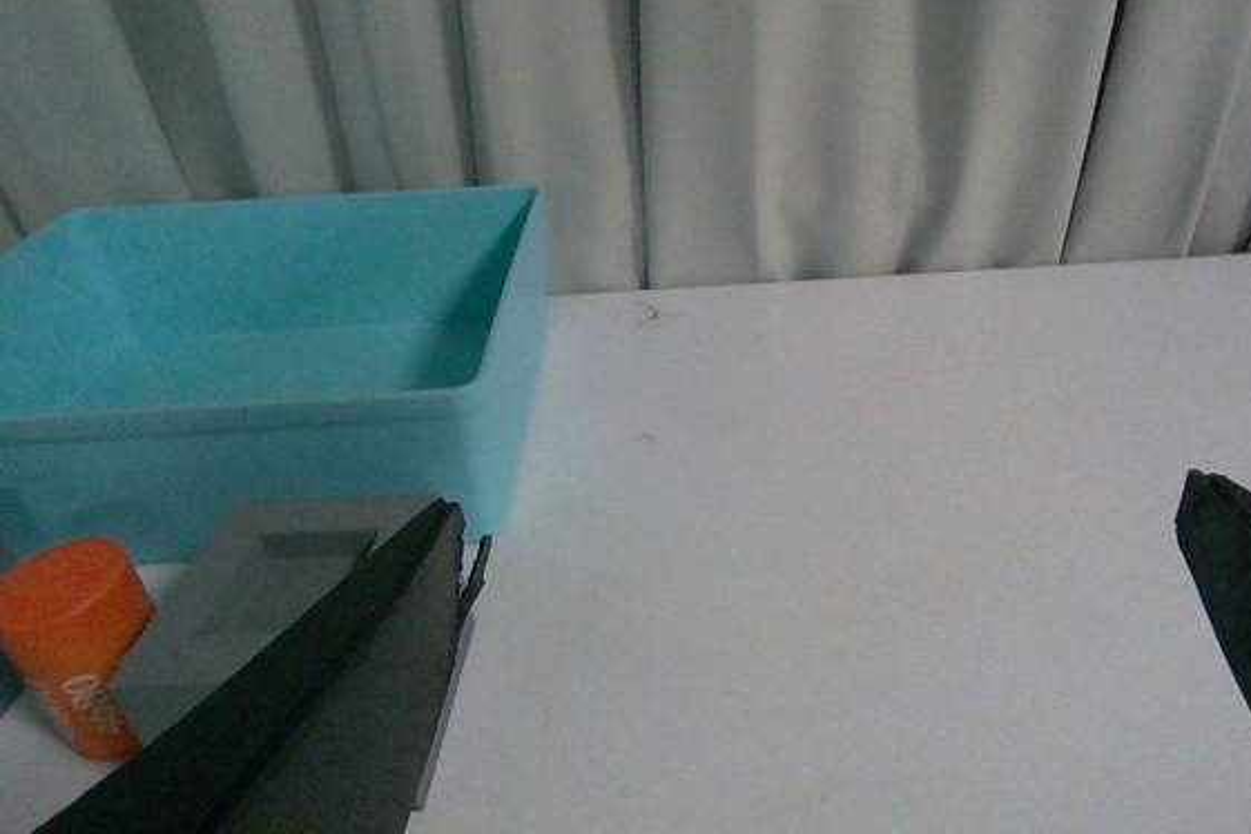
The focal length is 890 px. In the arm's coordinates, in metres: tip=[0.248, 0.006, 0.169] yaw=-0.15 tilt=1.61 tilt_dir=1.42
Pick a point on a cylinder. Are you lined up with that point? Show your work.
Cylinder: pixel (72, 641)
Spot straight below the gripper: below the picture
Error right in the picture ~ -0.254 m
Error up in the picture ~ 0.156 m
Picture right, in the arm's axes = (cos(yaw), sin(yaw)) = (cos(-0.15), sin(-0.15)) = (0.989, -0.149)
Picture up, in the arm's axes = (-sin(yaw), cos(yaw)) = (0.149, 0.989)
Move = error right * picture right + error up * picture up = -0.254 * (0.989, -0.149) + 0.156 * (0.149, 0.989) = (-0.228, 0.192) m
Goal = tip + move = (0.248, 0.006) + (-0.228, 0.192) = (0.020, 0.198) m
Length of the move = sqrt((-0.228)**2 + 0.192**2) = 0.298 m
Lined up (within 0.02 m)? 0.298 >= 0.02, so no
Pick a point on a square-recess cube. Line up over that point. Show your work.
Square-recess cube: pixel (257, 587)
Spot straight below the gripper: below the picture
Error right in the picture ~ -0.195 m
Error up in the picture ~ 0.180 m
Picture right, in the arm's axes = (cos(yaw), sin(yaw)) = (cos(-0.15), sin(-0.15)) = (0.989, -0.149)
Picture up, in the arm's axes = (-sin(yaw), cos(yaw)) = (0.149, 0.989)
Move = error right * picture right + error up * picture up = -0.195 * (0.989, -0.149) + 0.180 * (0.149, 0.989) = (-0.166, 0.207) m
Goal = tip + move = (0.248, 0.006) + (-0.166, 0.207) = (0.082, 0.213) m
Length of the move = sqrt((-0.166)**2 + 0.207**2) = 0.265 m
Already lined up (within 0.02 m)? 0.265 >= 0.02, so no
